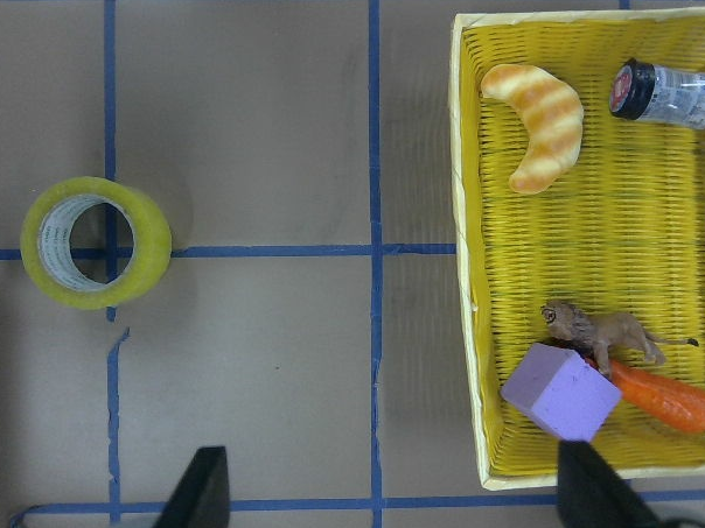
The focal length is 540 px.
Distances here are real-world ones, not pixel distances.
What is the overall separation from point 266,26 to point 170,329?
0.953 ft

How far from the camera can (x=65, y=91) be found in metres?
0.489

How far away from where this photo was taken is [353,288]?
1.633ft

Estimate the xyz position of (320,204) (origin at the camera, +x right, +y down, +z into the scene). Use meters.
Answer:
(-0.029, -0.055, 0.496)

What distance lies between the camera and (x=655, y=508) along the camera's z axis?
0.508m

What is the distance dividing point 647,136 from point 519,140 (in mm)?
119

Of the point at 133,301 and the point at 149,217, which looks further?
the point at 133,301

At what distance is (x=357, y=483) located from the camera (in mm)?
501

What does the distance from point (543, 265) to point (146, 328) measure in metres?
0.368

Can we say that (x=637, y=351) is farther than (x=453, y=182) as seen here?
Yes

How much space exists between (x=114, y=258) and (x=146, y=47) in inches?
7.66

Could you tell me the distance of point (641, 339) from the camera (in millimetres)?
470

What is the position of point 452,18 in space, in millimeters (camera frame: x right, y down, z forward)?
(91, -226, 495)

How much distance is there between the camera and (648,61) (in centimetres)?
48.4

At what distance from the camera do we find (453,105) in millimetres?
435

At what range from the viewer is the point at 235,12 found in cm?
49.0

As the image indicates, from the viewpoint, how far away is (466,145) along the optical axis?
44.6 cm

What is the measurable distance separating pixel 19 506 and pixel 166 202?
1.024ft

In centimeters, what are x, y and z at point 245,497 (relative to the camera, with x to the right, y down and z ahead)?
(-9.8, 21.5, 49.8)

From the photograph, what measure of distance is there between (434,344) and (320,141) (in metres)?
0.214

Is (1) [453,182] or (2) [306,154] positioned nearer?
(1) [453,182]
